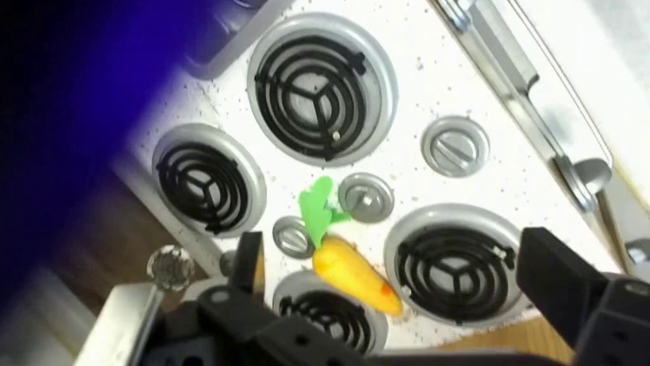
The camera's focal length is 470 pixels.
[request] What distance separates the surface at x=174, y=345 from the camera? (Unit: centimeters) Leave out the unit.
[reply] 10.1
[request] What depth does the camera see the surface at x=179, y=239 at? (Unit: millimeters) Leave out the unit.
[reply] 556
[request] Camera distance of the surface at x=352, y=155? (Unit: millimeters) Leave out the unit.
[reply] 417
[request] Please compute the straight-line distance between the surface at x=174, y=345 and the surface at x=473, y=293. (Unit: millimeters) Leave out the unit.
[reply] 383
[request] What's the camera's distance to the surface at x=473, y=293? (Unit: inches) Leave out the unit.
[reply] 17.2
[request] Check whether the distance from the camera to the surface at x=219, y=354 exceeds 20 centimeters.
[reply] No
